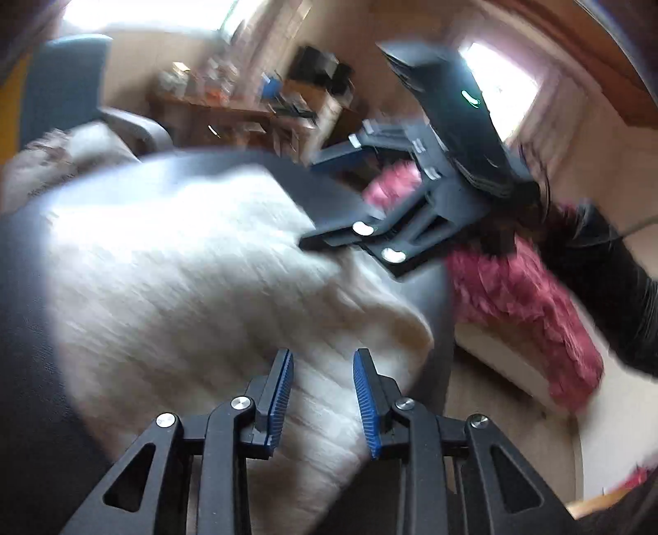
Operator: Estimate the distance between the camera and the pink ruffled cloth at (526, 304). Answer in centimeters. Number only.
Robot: 70.5
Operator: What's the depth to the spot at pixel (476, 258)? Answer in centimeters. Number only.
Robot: 76.9
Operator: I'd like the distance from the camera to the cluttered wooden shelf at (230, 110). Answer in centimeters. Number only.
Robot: 89.1
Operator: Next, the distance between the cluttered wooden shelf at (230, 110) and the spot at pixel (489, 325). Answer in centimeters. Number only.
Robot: 143.8
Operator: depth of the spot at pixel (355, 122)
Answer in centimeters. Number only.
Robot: 218.4
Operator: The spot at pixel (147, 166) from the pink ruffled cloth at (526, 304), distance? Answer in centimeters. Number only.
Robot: 113.8
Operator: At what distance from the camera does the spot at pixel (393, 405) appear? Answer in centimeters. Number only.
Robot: 7.5
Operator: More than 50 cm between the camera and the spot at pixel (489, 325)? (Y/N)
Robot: Y
